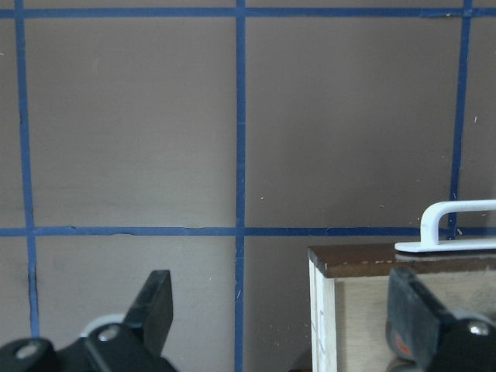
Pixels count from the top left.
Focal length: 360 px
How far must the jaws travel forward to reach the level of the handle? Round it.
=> 10 centimeters
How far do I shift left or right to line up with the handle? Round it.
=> 11 centimeters right
